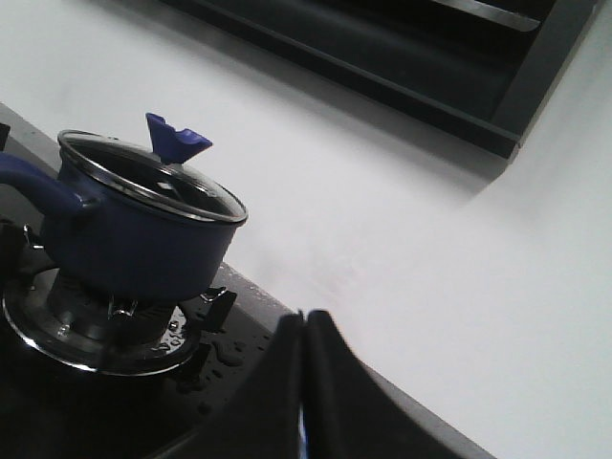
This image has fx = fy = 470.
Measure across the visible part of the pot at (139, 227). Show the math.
Physical size ≈ 14.5 cm
Opposite edges: (47, 251), (196, 172)
Apparent size = √((196 - 47)² + (251 - 172)²) = 169 px
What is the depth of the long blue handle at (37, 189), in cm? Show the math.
Physical size ≈ 2.1 cm
Opposite edges: (30, 200), (47, 175)
Apparent size = √((47 - 30)² + (200 - 175)²) = 30 px
Distance from the camera = focal length · physical size / apparent size = 470 · 2.1 / 30 = 32.9 cm
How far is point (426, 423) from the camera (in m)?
0.538
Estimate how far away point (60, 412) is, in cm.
33.1
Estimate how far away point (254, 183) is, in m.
0.710
